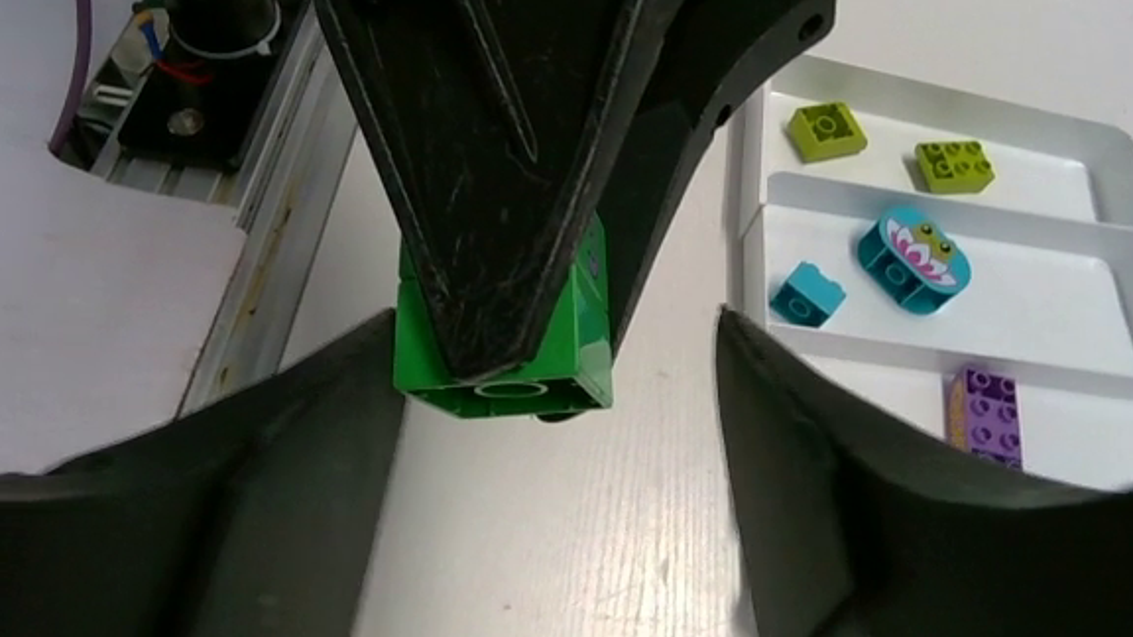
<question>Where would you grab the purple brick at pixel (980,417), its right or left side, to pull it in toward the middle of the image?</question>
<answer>left</answer>
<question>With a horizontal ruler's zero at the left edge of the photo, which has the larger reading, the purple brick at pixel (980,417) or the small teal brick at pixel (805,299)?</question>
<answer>the purple brick</answer>
